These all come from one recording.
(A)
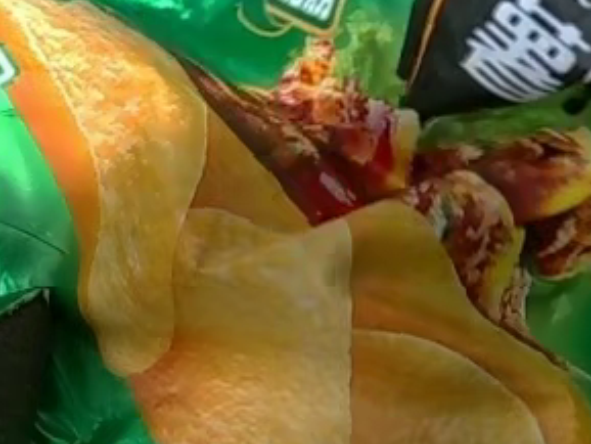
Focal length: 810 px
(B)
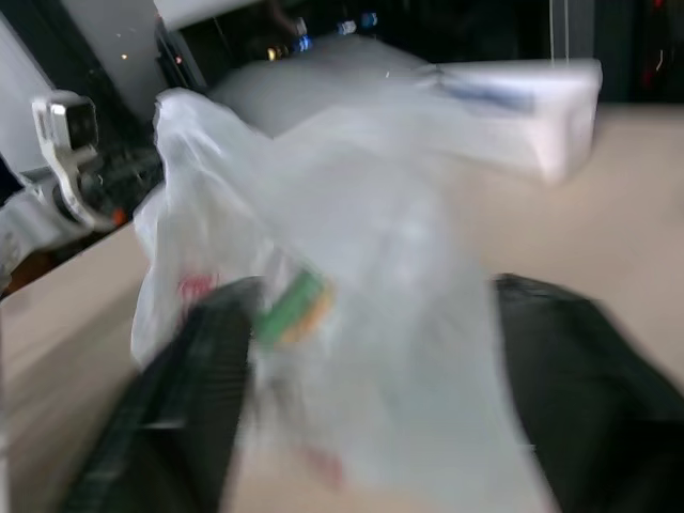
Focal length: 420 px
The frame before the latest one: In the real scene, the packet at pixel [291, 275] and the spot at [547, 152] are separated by three centimetres, point to point.
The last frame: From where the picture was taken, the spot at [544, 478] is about eight centimetres away.
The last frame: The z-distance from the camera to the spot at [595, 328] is seven centimetres.
